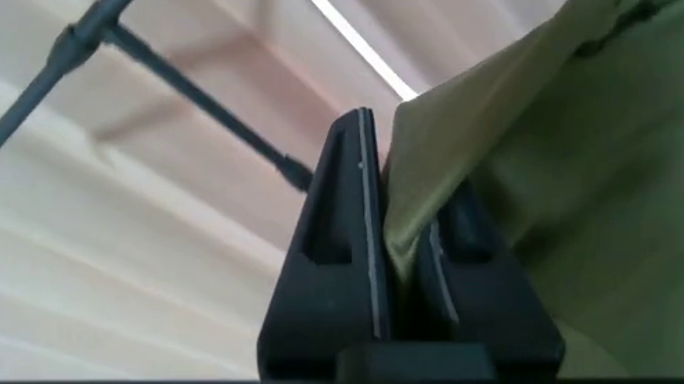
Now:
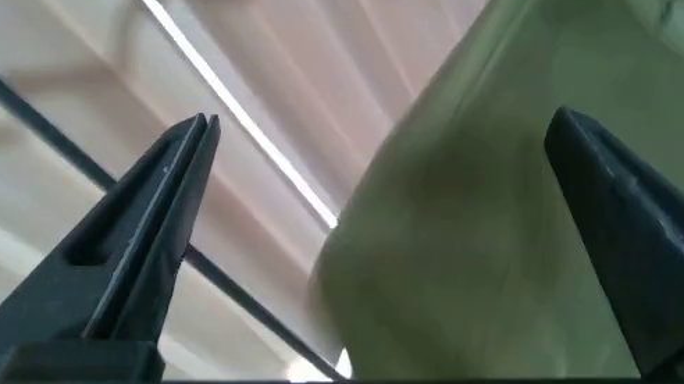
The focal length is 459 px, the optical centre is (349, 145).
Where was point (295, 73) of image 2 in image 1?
[436, 17]
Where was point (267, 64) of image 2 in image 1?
[406, 12]
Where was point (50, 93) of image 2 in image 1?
[206, 68]
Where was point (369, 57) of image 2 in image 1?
out of view
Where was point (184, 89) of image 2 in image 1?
[324, 49]
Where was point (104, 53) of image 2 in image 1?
[246, 21]
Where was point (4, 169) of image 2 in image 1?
[177, 139]
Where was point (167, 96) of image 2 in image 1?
[308, 57]
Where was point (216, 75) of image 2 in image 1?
[354, 31]
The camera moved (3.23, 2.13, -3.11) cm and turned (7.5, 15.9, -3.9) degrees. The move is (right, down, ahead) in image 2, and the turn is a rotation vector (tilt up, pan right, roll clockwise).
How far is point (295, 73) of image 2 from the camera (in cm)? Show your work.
In image 1: (436, 17)
Lens distortion: small
Corrected for the turn = (436, 17) rotated by (-7.5, -15.9, 3.9) degrees = (313, 83)
Shift in x = 313 - 295 = 18 px
Pixels from centre = 313 - 349 = -36 px
Depth = (focal length × move right - pixels from centre × move ahead) / shift = (459 × 3.23 - (-36) × (-3.11)) / 18 = (1482.57 - 111.96) / 18 = 1370.61 / 18 = 76.1 cm
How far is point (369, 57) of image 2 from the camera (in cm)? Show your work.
In image 1: out of view, so can't triangulate
Depth ≈ 80.4 cm
